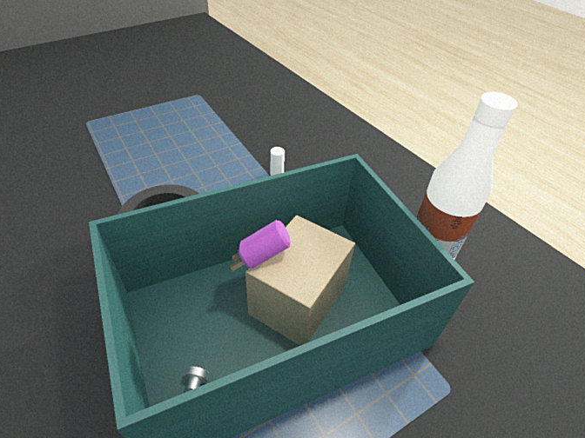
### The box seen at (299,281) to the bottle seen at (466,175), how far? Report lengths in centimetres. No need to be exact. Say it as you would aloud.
Nineteen centimetres

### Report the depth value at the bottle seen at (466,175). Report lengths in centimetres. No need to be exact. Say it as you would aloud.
Thirty-nine centimetres

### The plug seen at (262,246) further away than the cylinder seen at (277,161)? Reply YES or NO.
NO

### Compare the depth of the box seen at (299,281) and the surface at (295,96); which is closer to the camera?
The box seen at (299,281)

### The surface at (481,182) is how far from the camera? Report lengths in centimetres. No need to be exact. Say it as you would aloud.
Thirty-nine centimetres

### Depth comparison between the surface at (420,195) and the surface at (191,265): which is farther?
The surface at (420,195)

